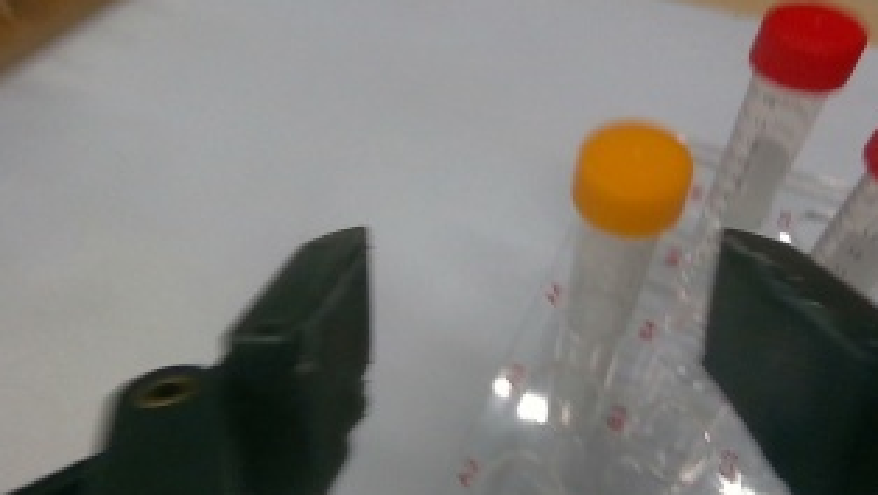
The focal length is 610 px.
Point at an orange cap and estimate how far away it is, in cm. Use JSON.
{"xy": [636, 166], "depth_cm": 10.9}
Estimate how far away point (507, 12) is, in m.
0.35
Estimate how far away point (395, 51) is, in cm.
33.3
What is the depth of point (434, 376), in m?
0.21
